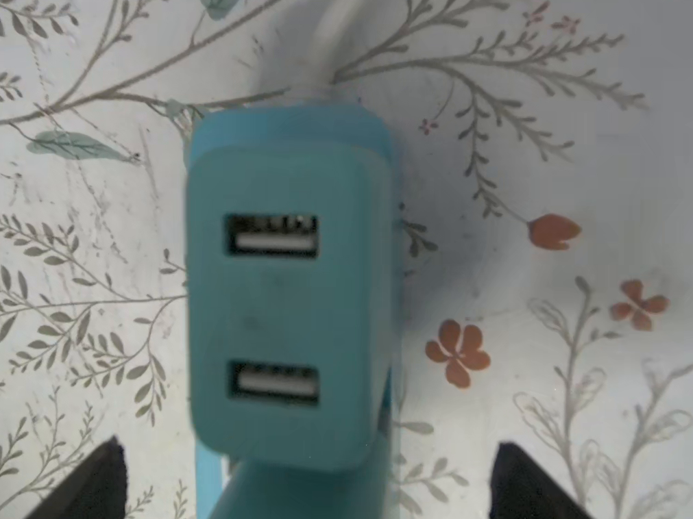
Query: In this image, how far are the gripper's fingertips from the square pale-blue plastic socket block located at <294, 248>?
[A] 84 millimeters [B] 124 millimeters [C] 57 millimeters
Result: C
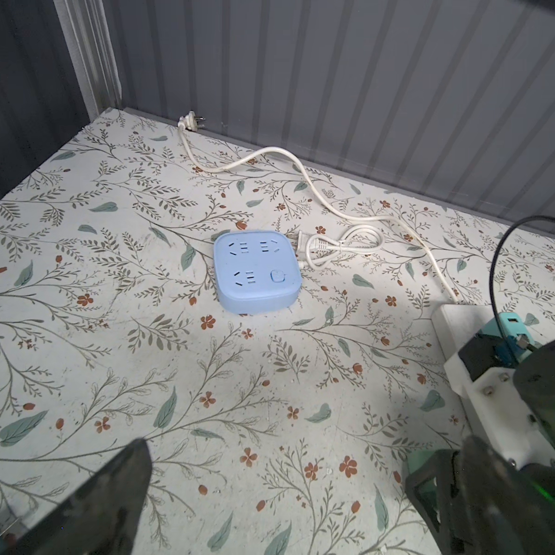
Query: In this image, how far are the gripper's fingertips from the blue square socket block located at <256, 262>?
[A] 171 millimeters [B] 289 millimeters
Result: B
